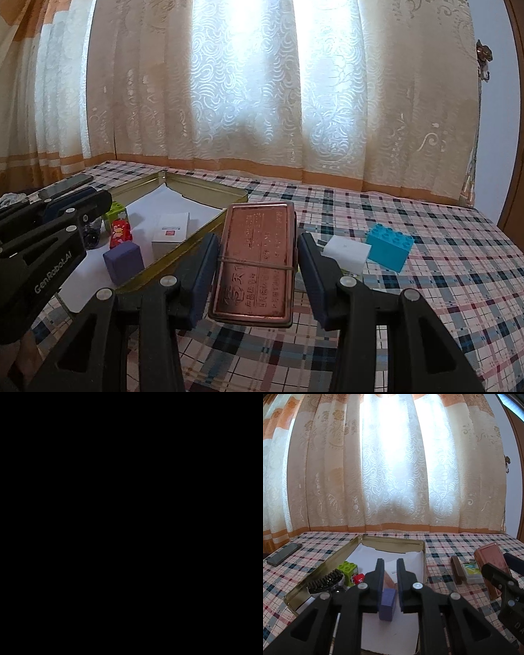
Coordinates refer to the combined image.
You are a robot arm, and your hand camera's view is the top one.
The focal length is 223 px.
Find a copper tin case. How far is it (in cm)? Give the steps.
Position in the image: (255, 259)
Edge pixels: (220, 260), (297, 266)
Size in the image = √((297 − 220)² + (266 − 260)²) = 77 px
Real size ≈ 4.1 cm
Depth = focal length × real size ÷ size in the image = 223 × 4.1 ÷ 77 = 11.9 cm
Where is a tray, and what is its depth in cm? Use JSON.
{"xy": [196, 191], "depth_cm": 38.9}
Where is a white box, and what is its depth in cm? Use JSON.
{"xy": [172, 234], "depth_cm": 24.9}
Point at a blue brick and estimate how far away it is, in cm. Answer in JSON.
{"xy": [390, 246], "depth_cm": 23.5}
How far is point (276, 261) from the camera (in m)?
0.11
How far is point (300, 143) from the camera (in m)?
0.50
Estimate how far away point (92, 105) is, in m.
0.55
